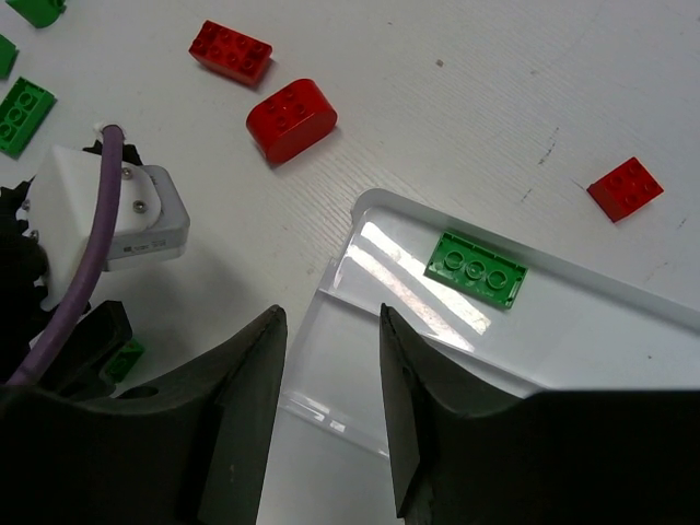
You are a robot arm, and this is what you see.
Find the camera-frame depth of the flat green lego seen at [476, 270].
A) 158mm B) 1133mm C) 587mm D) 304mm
D
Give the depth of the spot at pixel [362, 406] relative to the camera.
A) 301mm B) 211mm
A
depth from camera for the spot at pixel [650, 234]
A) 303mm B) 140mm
A
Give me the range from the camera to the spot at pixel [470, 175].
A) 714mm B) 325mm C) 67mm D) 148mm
B
